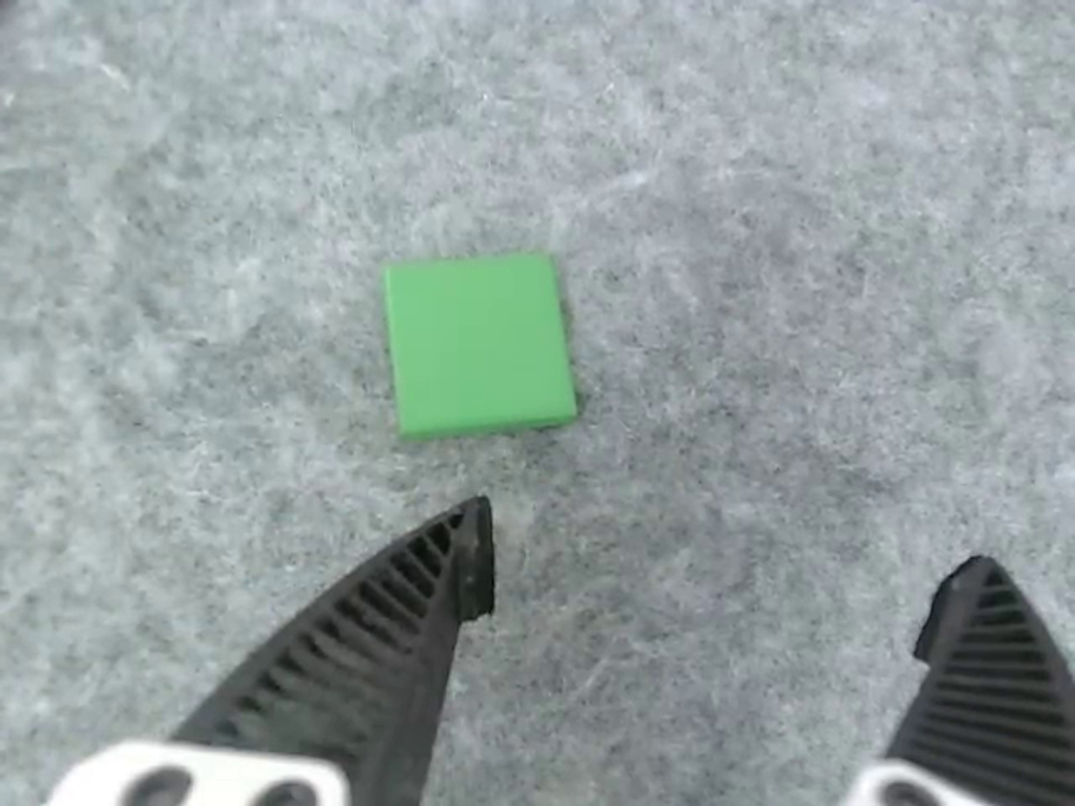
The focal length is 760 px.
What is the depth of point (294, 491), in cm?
15.0
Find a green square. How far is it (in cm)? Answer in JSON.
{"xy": [479, 345], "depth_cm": 15.6}
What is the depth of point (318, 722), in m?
0.083
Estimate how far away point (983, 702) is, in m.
0.090
